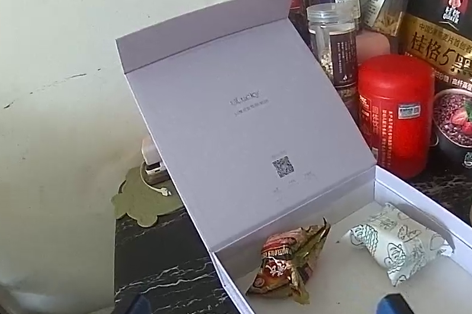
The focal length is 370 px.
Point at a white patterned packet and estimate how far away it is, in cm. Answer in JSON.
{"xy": [401, 247], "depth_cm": 33.0}
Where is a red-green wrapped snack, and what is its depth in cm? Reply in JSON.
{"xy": [285, 265], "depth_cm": 34.7}
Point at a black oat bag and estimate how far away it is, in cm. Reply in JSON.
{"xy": [460, 55], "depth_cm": 39.9}
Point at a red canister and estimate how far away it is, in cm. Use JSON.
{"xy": [395, 114], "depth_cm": 41.6}
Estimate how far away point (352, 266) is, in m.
0.384
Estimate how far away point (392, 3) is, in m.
0.459
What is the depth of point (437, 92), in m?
0.453
